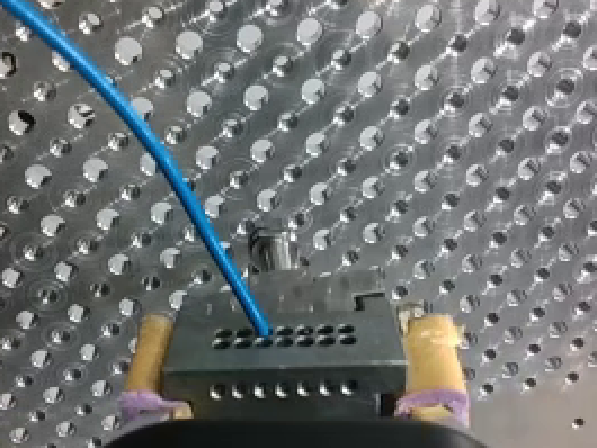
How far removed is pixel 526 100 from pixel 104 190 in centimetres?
15.6

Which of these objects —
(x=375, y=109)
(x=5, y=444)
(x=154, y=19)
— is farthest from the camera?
(x=5, y=444)

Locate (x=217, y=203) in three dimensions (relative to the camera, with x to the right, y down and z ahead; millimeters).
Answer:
(-31, -8, 257)

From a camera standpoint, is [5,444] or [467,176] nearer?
[467,176]

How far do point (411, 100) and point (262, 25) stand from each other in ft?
0.193

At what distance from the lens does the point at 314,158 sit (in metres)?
0.250

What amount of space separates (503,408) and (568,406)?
0.106 ft

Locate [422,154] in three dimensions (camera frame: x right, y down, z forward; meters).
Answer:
(0.046, -0.026, 0.253)

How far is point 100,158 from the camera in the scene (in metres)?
0.241

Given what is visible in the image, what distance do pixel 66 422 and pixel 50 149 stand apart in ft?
0.431

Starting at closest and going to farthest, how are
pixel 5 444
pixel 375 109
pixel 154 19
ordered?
pixel 154 19 → pixel 375 109 → pixel 5 444

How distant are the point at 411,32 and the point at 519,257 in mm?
108

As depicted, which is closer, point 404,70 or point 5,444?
point 404,70

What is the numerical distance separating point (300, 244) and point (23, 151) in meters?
0.106

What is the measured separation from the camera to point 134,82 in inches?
9.04

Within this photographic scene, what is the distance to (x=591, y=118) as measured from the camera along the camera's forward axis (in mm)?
255

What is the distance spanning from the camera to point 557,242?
279 millimetres

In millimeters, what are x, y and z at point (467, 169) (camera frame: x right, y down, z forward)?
(64, -20, 259)

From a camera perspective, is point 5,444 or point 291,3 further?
point 5,444

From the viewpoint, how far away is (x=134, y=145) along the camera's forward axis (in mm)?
240

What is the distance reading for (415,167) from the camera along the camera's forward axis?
25.6cm

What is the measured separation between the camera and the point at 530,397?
0.319m

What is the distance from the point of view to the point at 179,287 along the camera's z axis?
0.270m
